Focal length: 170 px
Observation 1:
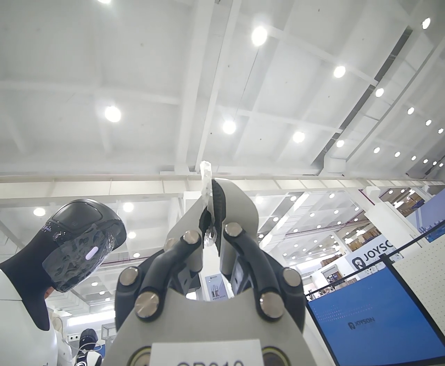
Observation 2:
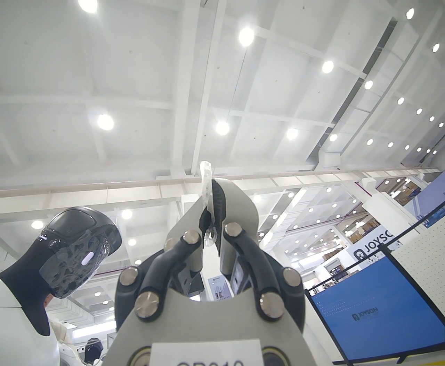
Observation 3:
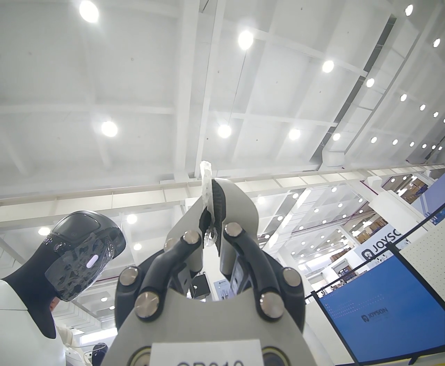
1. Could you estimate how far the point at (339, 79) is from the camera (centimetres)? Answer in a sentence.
That's 442 centimetres.
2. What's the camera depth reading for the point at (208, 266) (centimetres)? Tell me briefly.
Looks like 368 centimetres.
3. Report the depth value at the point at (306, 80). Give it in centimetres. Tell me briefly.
About 425 centimetres.
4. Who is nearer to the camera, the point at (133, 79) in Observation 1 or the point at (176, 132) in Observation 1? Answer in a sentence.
That would be the point at (133, 79) in Observation 1.
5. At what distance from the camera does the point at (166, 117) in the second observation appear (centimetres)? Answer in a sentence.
It's 404 centimetres away.
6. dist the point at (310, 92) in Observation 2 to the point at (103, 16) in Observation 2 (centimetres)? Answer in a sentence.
That's roughly 507 centimetres.
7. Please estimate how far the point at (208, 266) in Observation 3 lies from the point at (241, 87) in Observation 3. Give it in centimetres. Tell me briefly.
Roughly 432 centimetres.
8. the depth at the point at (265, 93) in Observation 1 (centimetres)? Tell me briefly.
415 centimetres, roughly.
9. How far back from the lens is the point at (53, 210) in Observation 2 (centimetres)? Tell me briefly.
Depth: 331 centimetres.
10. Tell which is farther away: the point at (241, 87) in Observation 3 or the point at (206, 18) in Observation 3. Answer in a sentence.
The point at (241, 87) in Observation 3, it's more distant.
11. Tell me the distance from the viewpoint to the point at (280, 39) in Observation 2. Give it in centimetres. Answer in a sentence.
It's roughly 349 centimetres from the lens.
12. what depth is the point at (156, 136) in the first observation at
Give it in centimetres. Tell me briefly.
427 centimetres, roughly.
